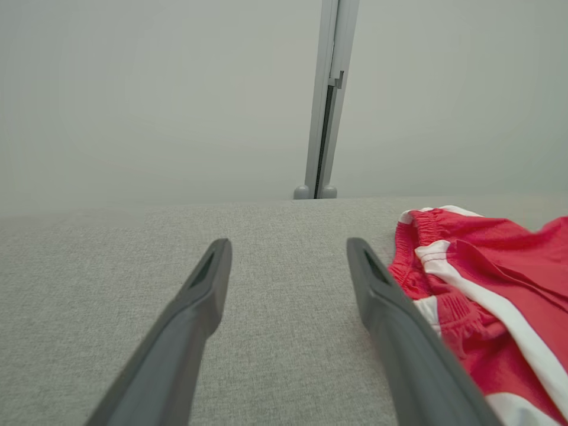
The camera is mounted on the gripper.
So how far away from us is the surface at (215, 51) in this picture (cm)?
The surface at (215, 51) sits about 56.2 cm away.

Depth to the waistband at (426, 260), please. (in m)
Roughly 0.232 m from the viewpoint.

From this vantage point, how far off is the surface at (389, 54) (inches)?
Estimated at 24.0 in.

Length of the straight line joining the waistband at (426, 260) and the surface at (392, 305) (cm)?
Straight line: 18.5 cm.

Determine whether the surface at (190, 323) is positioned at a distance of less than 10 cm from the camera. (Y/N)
Y

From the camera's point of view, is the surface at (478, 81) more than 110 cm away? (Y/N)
N

